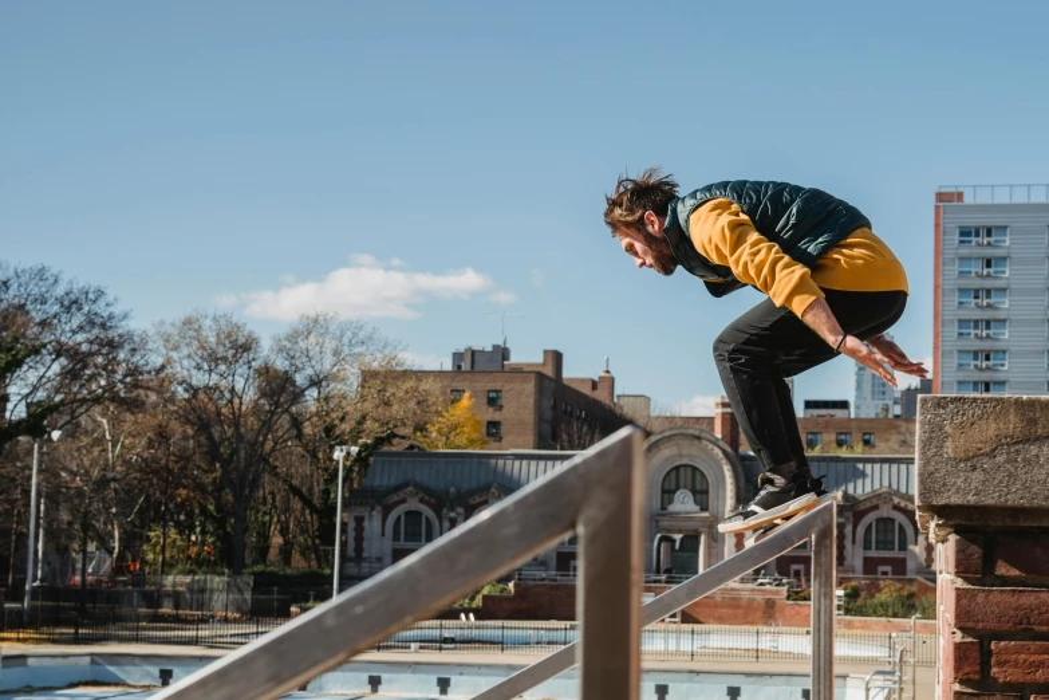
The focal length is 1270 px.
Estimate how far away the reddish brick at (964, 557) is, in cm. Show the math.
Edge pixels: (939, 555), (983, 555)
Actual size ≈ 12.8 cm
Size in the image = 983 - 939 = 44 px
Depth = focal length × actual size / size in the image = 1270 × 12.8 / 44 = 369.5 cm
